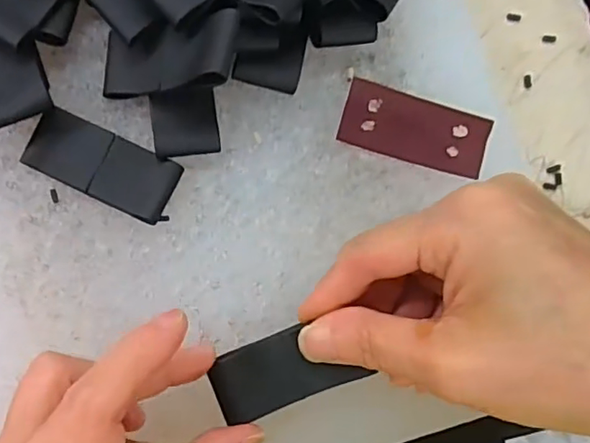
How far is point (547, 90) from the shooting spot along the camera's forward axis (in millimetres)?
282

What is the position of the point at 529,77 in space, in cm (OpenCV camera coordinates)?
(10.3, -6.4, 28.1)

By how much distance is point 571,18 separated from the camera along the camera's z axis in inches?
11.43

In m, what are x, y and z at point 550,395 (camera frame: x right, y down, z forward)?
(0.069, 0.049, 0.164)

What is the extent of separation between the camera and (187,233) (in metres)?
0.227

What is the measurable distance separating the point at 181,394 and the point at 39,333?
6.4cm

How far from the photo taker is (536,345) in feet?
0.537

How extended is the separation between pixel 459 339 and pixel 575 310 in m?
0.031

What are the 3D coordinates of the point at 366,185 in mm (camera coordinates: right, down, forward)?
(28, -14, 242)

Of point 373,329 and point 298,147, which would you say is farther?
point 298,147

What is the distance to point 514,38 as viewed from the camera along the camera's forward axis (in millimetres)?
284

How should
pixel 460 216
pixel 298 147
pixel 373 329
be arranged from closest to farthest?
pixel 460 216 < pixel 373 329 < pixel 298 147

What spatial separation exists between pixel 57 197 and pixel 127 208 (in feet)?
0.100

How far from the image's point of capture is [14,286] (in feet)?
0.695

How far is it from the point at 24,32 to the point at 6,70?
0.054 feet

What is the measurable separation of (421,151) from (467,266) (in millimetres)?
86

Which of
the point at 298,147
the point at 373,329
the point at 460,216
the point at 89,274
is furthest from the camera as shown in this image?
the point at 298,147

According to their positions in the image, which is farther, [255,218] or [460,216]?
[255,218]

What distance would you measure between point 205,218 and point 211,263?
19 millimetres

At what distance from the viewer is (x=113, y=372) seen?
15.1 cm

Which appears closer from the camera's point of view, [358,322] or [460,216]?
[460,216]

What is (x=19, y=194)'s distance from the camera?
0.218m

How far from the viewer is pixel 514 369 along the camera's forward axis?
0.166 meters
